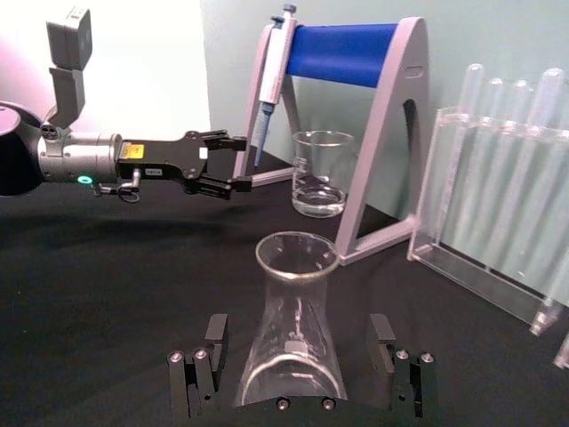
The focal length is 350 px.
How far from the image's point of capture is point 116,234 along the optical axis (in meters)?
0.480

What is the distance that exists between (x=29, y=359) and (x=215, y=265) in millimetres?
194

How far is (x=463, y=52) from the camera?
1.303 feet

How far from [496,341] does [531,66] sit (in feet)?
0.887

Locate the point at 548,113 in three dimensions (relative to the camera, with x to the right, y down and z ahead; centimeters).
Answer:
(22.7, -8.6, 29.6)

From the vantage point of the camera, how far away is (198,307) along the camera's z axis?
35.5cm

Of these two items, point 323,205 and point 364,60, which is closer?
point 364,60

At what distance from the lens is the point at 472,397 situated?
10.66 inches

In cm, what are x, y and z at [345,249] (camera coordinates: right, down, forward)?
(7.5, 4.3, 41.9)

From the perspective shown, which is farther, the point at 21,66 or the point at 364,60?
the point at 21,66

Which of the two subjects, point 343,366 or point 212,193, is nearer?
point 343,366

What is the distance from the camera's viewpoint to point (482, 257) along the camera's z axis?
43.3 cm

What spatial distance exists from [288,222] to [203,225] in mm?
125

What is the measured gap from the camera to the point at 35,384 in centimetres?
27.3

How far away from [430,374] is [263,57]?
499mm

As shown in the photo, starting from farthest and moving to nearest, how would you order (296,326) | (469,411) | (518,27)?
(518,27)
(469,411)
(296,326)

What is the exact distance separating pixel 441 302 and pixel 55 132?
43.1cm

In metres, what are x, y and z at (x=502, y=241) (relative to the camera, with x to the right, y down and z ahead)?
(0.257, 0.032, 0.405)

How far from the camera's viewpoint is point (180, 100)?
104.5 cm

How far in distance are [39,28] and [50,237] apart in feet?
2.125

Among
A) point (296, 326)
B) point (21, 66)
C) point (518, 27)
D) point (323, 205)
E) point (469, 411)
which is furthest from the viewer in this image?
point (21, 66)

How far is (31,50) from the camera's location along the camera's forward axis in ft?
2.744

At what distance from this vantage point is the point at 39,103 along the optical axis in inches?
35.11
